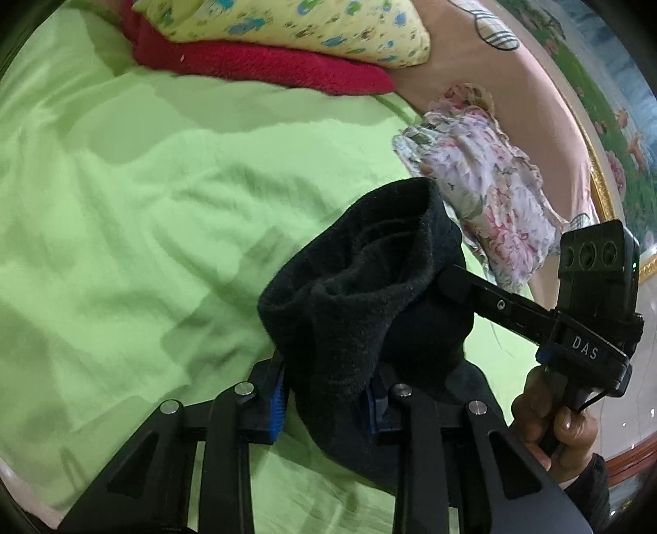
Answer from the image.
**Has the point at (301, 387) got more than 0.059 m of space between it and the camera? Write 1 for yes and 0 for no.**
1

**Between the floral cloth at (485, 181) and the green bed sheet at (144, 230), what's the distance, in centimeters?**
~49.1 cm

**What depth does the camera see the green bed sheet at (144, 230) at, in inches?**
4.1 in or so.

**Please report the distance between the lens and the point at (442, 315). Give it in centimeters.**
Its depth is about 13.7 cm.

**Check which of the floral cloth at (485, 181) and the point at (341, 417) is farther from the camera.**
The floral cloth at (485, 181), I'd say.

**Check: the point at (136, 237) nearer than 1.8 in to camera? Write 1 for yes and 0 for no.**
0

